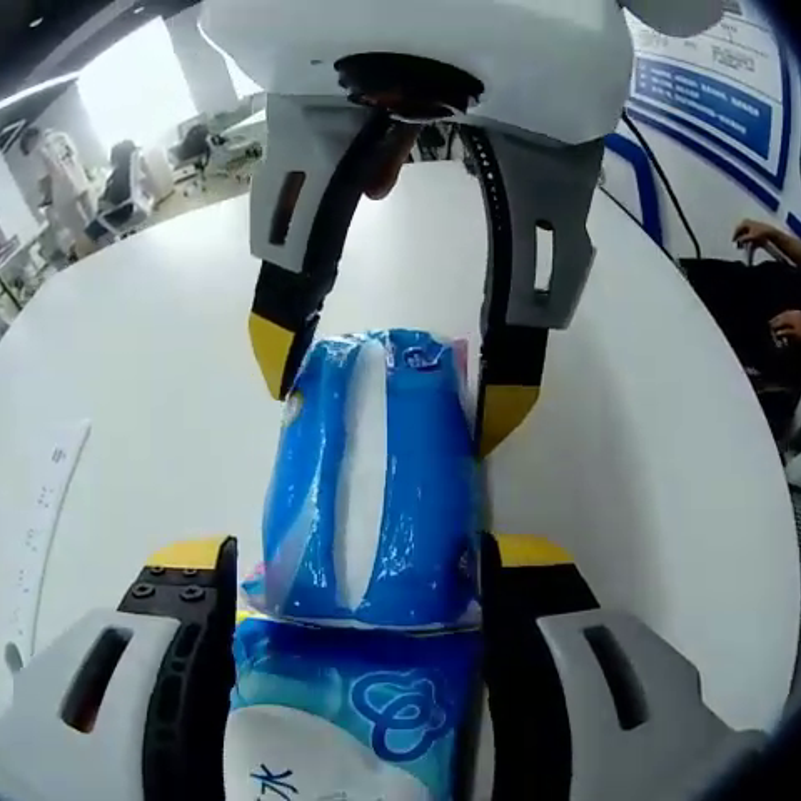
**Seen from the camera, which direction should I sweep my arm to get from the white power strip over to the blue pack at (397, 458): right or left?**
right

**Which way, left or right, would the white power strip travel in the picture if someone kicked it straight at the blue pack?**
right

